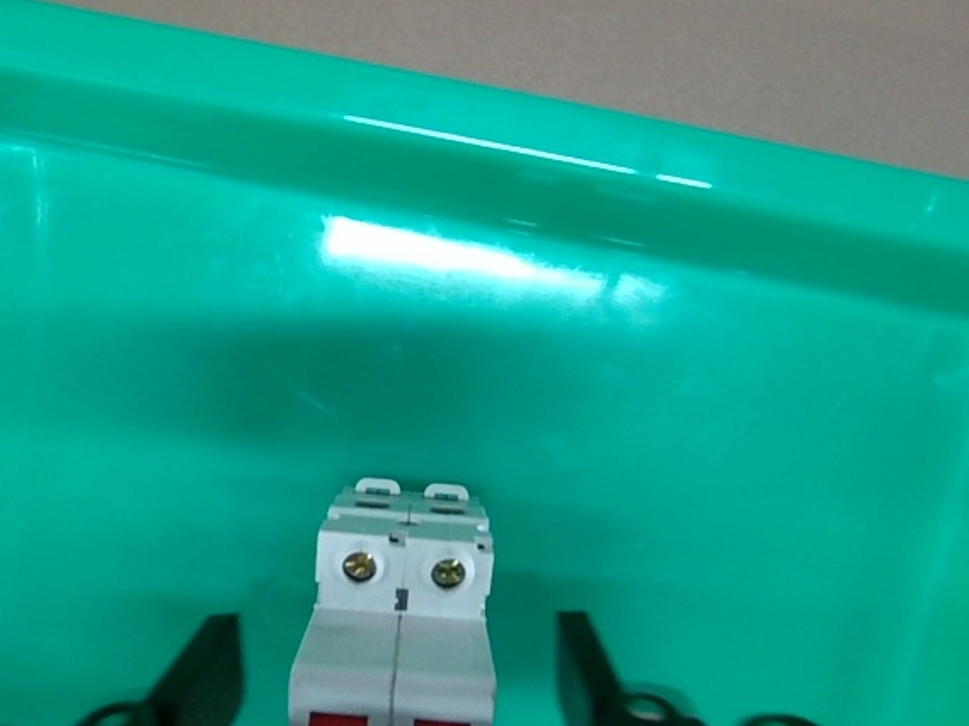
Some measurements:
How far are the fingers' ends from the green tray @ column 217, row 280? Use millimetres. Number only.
100
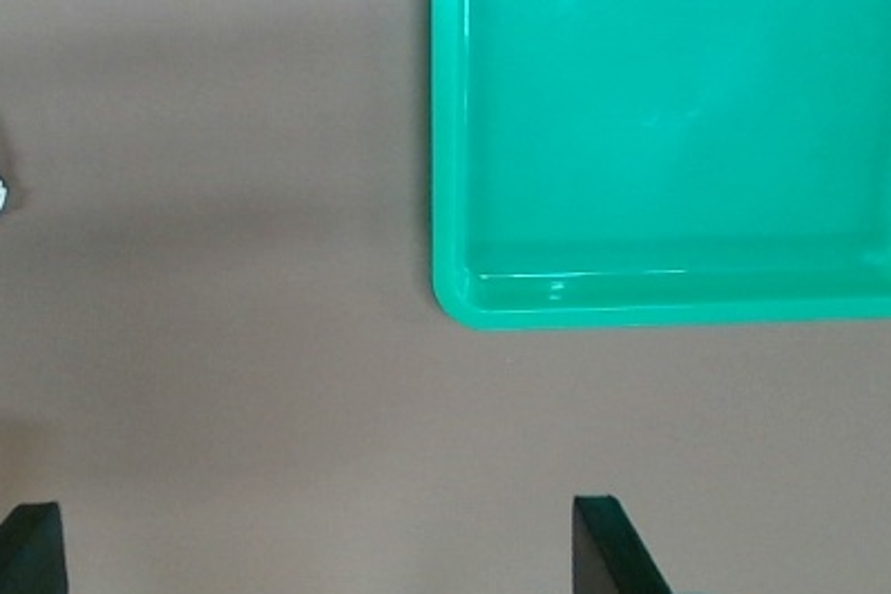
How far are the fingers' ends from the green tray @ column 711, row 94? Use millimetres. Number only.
446
